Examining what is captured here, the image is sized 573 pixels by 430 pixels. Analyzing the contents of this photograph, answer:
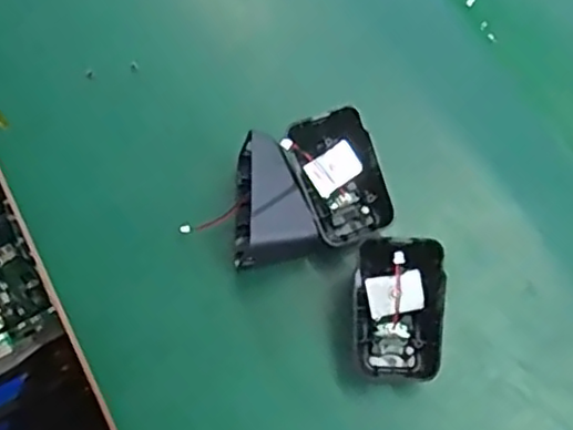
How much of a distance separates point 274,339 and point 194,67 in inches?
6.89

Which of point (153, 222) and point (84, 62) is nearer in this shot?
point (153, 222)

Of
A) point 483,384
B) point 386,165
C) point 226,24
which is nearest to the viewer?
point 483,384

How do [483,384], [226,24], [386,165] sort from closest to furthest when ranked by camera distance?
[483,384] → [386,165] → [226,24]

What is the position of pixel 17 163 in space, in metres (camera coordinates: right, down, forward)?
(-0.153, -0.029, 0.395)

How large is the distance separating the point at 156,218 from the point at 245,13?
0.489 ft

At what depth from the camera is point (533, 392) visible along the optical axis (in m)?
0.36

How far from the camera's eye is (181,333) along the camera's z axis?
0.36 metres

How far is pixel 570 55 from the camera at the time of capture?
44.9 centimetres

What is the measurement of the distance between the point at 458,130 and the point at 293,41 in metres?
0.12

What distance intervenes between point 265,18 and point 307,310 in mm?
189

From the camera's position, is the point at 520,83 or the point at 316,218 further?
the point at 520,83

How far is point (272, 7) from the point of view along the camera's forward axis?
1.451ft

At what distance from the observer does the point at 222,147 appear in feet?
1.33

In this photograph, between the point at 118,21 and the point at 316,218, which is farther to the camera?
the point at 118,21

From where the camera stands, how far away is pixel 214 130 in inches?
16.17

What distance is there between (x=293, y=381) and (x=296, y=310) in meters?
0.04

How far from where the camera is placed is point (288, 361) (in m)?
0.36

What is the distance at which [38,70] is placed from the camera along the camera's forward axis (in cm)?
41.7

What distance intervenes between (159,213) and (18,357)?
0.423ft

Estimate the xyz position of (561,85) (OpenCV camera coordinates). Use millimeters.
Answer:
(173, -81, 443)

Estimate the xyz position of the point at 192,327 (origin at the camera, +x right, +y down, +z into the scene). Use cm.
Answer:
(-4.9, 5.9, 36.5)

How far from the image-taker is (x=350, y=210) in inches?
15.03
